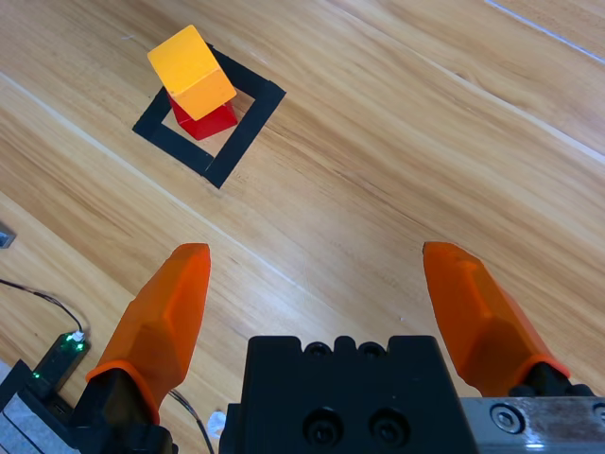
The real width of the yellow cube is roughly 3.8 cm.
